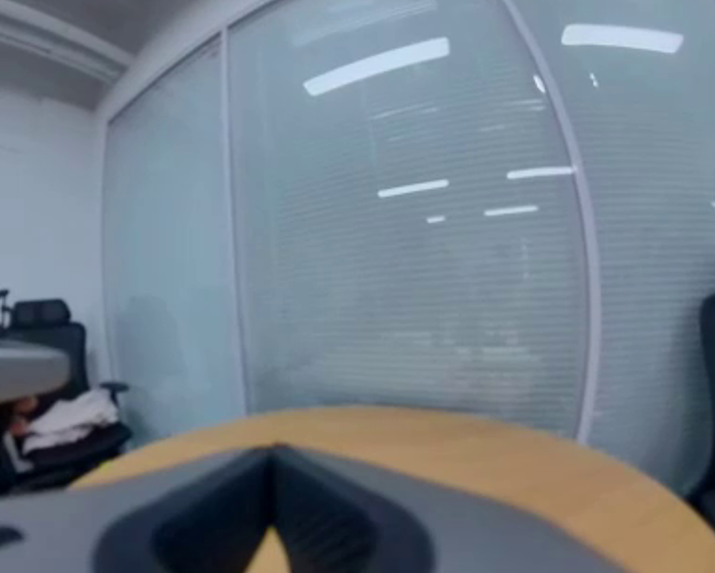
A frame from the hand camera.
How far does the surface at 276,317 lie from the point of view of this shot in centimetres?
91.6
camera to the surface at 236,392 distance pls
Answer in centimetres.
96.3
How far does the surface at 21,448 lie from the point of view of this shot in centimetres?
56.1
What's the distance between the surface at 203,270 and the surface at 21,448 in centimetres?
127.8
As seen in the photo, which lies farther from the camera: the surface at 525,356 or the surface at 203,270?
surface at 203,270
